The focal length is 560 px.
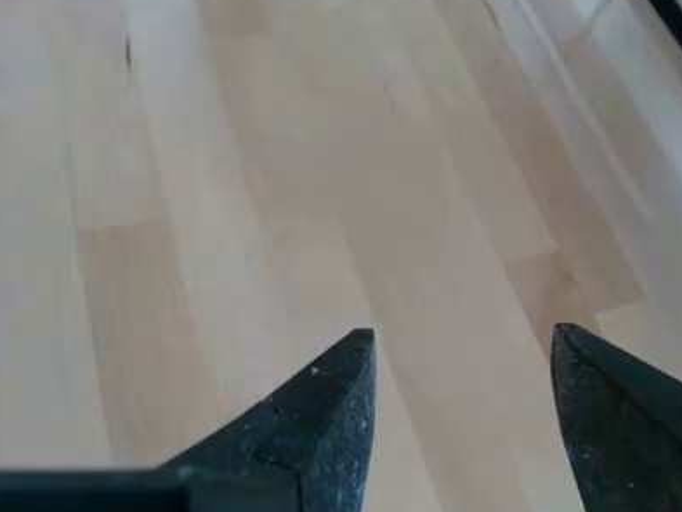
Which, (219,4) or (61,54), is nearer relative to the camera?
(61,54)

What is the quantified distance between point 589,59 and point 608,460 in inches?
18.71

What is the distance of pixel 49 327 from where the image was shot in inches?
11.53

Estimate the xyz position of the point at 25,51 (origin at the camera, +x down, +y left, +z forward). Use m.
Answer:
(-0.125, 0.190, 0.368)

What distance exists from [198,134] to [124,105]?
48 mm

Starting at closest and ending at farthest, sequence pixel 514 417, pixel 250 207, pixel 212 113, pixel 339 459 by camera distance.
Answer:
pixel 339 459, pixel 514 417, pixel 250 207, pixel 212 113

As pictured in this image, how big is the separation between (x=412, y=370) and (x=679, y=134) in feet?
1.074

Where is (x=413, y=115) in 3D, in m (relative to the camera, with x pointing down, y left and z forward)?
(-0.100, -0.053, 0.401)

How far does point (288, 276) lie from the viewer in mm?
326

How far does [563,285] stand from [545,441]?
10.4 cm

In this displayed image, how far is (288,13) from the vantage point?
426 millimetres

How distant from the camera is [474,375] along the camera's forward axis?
12.39 inches

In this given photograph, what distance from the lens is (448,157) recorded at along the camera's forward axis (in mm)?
388

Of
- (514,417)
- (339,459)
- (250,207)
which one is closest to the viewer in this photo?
(339,459)

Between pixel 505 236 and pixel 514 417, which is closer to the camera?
pixel 514 417

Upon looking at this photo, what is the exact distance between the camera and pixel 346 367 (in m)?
0.086

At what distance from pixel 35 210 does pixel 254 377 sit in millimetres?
148

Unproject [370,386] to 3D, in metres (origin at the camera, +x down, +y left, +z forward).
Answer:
(0.021, -0.005, 0.092)

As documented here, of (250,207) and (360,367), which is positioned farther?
(250,207)

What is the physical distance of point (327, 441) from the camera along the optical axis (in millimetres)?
68

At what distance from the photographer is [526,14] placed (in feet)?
1.581

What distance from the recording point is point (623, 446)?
72mm

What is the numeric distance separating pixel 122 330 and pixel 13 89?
167 mm
